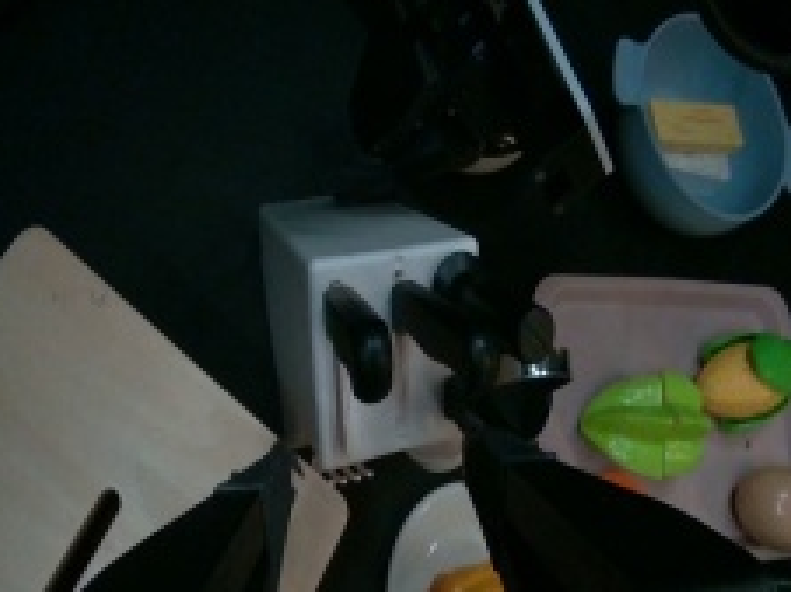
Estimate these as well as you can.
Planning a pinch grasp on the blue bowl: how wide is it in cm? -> 11.5
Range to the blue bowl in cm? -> 38.4
